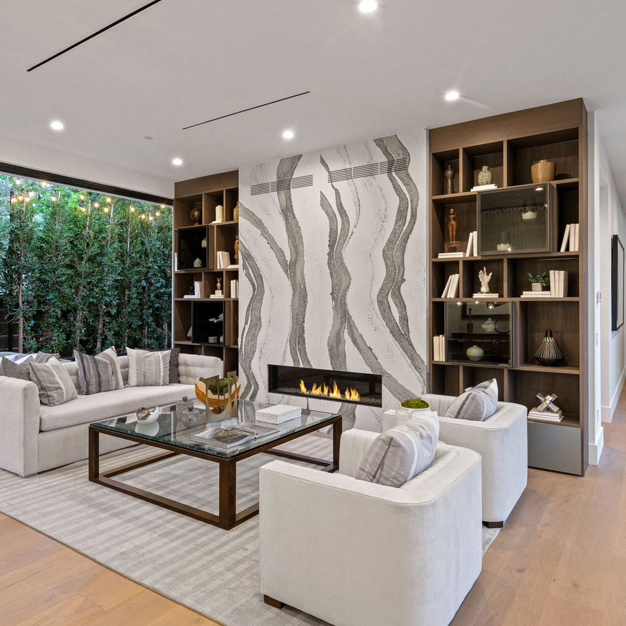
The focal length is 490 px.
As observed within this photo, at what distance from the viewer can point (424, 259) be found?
14.1 feet

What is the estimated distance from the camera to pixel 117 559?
2390 mm

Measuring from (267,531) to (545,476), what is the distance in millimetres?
2560

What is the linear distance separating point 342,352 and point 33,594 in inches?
124

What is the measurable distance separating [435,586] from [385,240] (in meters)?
3.24

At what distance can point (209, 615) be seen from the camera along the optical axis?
1.97 metres

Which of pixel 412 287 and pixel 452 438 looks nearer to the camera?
pixel 452 438

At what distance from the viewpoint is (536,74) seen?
126 inches

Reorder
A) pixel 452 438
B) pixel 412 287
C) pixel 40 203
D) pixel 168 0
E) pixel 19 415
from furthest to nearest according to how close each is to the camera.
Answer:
pixel 40 203
pixel 412 287
pixel 19 415
pixel 452 438
pixel 168 0

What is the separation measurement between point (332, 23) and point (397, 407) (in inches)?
121

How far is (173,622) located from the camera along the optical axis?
1.94 m

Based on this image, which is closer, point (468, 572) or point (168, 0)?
point (468, 572)

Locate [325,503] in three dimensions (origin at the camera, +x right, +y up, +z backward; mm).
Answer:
(47, -695, -1785)

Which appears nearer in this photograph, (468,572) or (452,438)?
(468,572)

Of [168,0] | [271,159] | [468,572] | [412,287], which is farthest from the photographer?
[271,159]

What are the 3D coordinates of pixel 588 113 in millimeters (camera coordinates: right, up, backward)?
(2145, 1550, -3806)

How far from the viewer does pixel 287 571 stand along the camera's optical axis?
1.92 metres

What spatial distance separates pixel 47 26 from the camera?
2.66 metres

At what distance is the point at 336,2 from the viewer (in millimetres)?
2417

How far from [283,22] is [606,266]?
155 inches

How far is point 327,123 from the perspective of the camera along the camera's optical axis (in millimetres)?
4114

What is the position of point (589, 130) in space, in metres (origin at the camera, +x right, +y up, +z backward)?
(2.15, 1.42, -3.80)

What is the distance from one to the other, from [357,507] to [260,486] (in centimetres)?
43
